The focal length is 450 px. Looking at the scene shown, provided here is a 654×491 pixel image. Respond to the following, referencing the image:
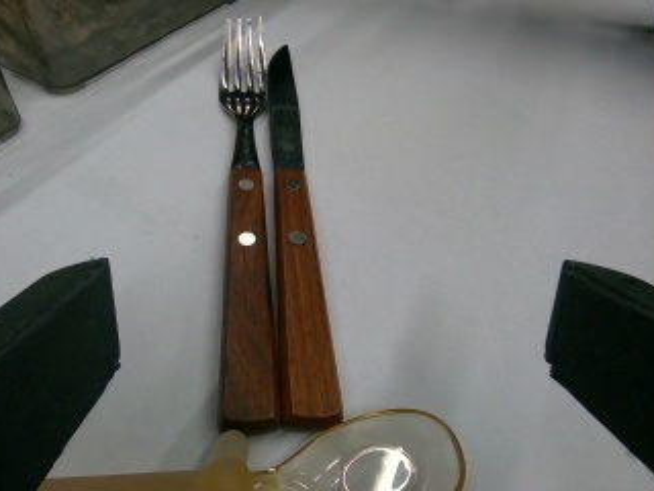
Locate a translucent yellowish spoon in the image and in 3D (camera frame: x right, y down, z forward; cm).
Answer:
(370, 463), at (1.1, 5.7, 11.6)

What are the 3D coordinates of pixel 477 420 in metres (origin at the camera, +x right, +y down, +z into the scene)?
(0.044, 0.051, 0.134)

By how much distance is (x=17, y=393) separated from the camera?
0.189 ft

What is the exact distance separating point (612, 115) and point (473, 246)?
150 millimetres

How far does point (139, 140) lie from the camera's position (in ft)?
0.616

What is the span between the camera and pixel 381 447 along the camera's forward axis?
0.390ft

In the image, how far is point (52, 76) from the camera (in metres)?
0.192

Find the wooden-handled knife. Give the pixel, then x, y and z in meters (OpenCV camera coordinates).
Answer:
(303, 277), at (-0.008, 0.010, 0.143)

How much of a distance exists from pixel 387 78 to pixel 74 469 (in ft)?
0.755

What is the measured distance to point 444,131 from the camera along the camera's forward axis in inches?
8.91

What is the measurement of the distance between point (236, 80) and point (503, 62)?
0.170m

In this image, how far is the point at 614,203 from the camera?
0.689 ft

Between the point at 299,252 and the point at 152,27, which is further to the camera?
the point at 152,27

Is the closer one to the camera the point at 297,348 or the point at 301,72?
the point at 297,348

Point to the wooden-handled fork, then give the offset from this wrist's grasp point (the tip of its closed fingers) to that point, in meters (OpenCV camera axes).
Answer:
(250, 254), offset (-0.026, -0.004, 0.031)

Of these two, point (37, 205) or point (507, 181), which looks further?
point (507, 181)

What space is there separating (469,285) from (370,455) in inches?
2.94

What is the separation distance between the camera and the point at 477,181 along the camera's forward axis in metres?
0.205

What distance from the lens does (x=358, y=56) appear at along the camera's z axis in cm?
26.4

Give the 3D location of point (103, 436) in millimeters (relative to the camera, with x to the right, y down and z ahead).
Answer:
(-59, 51, 113)
